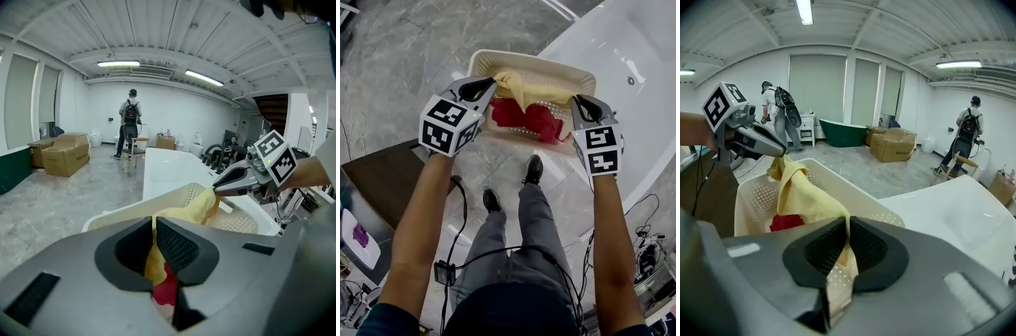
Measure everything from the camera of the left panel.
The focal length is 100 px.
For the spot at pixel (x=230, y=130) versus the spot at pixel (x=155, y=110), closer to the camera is the spot at pixel (x=155, y=110).
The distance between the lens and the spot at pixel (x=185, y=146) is 4.4 m.
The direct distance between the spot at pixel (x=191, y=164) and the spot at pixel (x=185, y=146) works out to 3.4 m.
